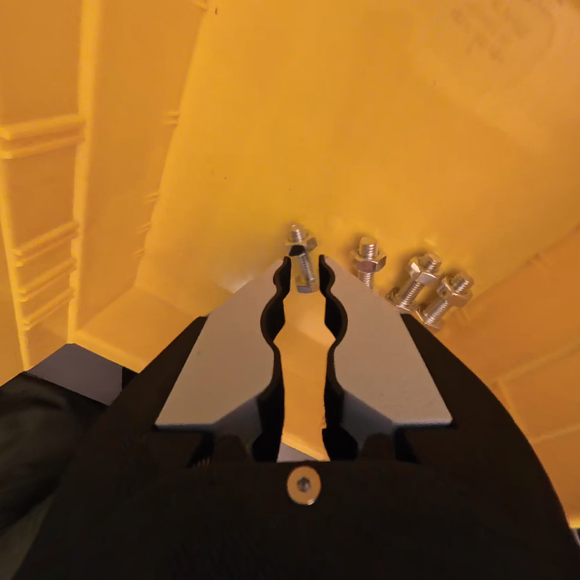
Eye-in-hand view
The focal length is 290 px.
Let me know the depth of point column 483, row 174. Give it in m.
0.122

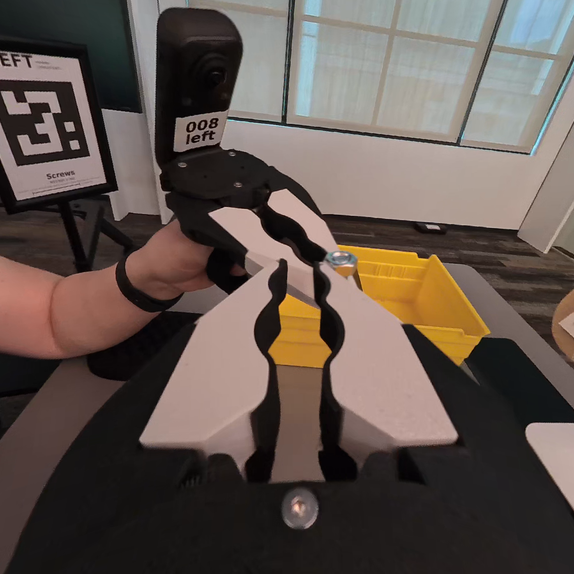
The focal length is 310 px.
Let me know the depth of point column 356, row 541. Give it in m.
0.046

